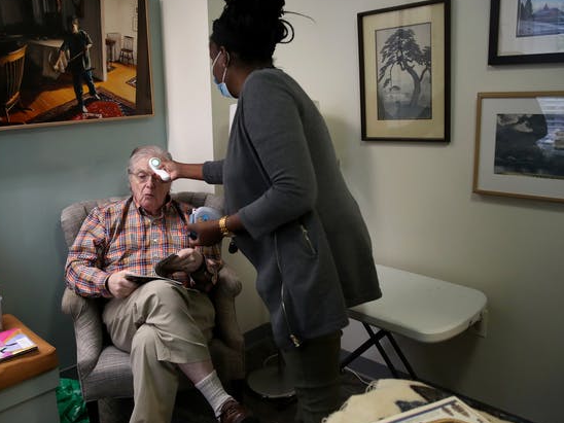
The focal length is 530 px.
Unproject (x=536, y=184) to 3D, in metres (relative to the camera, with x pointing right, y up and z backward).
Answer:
(0.92, 0.10, -2.01)

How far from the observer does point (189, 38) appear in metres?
2.57

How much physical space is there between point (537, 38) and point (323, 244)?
116 cm

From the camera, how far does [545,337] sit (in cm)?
210

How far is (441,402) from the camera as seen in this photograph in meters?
1.15

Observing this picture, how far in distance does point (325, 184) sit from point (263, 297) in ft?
1.15

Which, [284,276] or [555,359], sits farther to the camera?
[555,359]

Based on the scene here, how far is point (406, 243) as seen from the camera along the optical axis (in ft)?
7.92

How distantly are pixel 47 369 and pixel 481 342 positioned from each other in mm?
1730

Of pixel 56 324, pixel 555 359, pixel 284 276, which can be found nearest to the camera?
pixel 284 276

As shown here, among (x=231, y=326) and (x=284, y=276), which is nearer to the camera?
(x=284, y=276)

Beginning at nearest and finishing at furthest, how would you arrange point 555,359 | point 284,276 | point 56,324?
point 284,276, point 555,359, point 56,324

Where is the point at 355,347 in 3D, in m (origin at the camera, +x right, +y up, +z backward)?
(0.37, -0.69, -2.70)

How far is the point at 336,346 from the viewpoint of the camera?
1496 millimetres

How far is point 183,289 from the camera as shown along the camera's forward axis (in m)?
2.04

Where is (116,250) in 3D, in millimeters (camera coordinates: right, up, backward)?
(-674, -160, -2131)

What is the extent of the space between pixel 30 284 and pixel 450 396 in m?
1.90

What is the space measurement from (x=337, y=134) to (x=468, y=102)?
63cm

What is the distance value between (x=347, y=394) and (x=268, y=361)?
0.44m

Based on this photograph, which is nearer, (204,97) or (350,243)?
(350,243)

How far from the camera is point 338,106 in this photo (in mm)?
2521

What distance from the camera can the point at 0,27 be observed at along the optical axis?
2.09m

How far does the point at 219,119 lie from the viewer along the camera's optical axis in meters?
2.60
